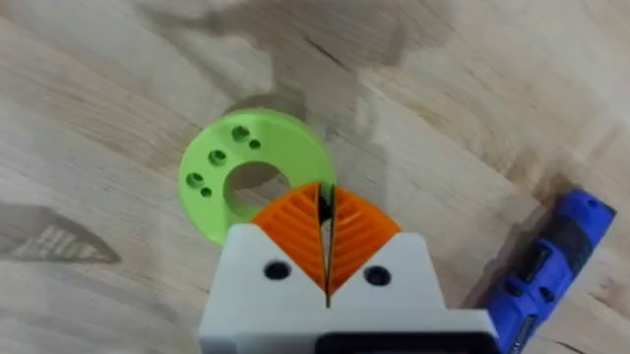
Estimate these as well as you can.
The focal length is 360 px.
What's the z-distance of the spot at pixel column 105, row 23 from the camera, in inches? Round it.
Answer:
9 in.
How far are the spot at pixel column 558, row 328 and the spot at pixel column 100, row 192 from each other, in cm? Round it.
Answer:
46 cm.
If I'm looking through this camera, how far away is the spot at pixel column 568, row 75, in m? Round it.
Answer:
0.28 m.
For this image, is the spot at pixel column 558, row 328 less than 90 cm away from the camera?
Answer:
Yes.
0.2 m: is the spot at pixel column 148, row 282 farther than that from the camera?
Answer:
Yes.
